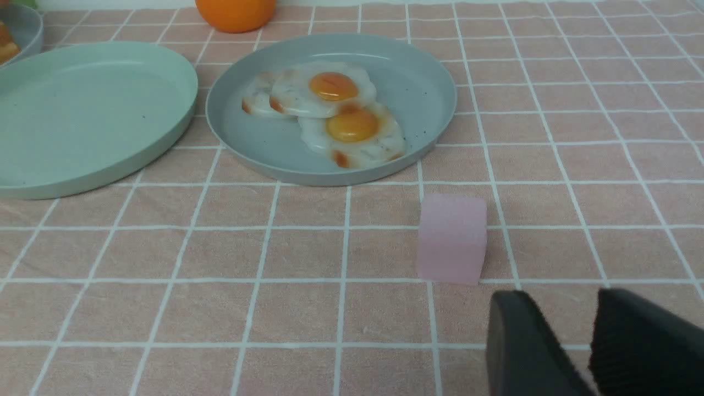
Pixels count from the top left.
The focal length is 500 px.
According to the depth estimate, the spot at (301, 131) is fourteen inches from the camera.
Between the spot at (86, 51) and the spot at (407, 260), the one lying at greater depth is the spot at (86, 51).
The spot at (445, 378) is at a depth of nine inches.
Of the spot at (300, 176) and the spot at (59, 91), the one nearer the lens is the spot at (300, 176).
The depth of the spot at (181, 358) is ten inches.
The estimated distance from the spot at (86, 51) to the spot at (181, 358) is thirteen inches.
